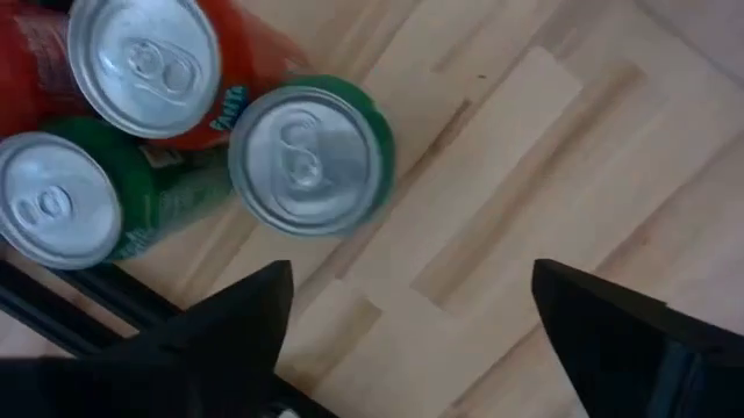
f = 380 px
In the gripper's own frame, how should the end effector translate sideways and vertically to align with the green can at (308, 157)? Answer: 3.4 centimeters left / 2.8 centimeters up
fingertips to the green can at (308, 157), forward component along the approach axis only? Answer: Approx. 3.7 centimeters
